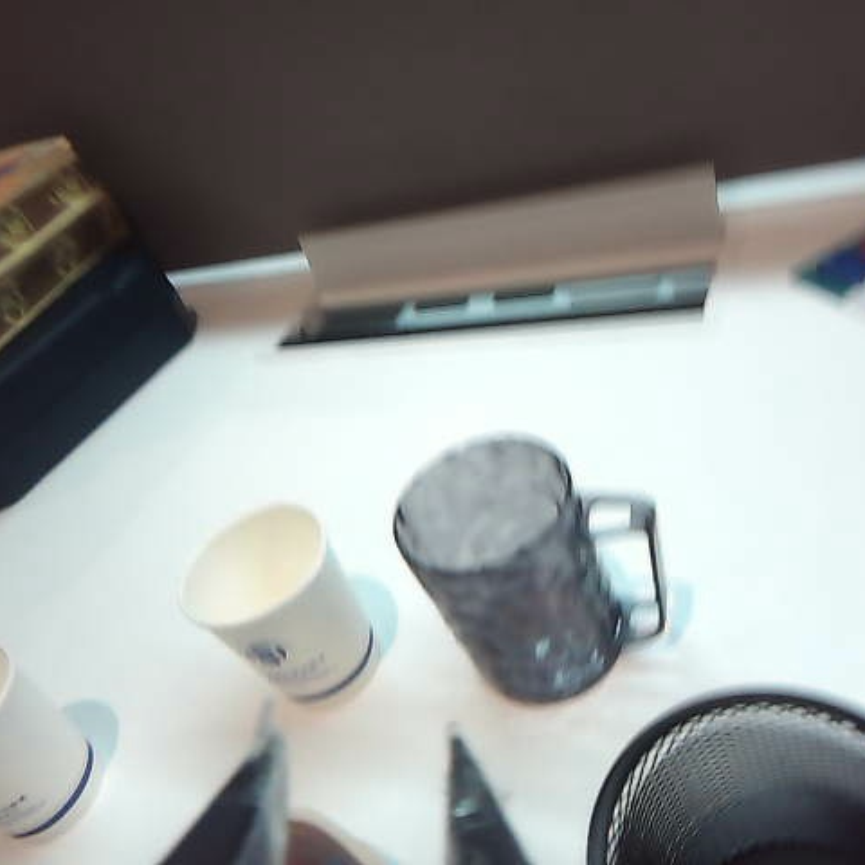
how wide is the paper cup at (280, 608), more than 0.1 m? no
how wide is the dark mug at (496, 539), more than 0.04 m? yes
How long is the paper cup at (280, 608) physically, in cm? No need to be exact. 9 cm
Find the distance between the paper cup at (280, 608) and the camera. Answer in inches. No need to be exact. 14 in
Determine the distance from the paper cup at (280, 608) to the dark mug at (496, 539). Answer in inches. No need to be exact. 4 in
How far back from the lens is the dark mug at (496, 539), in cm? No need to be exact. 39 cm
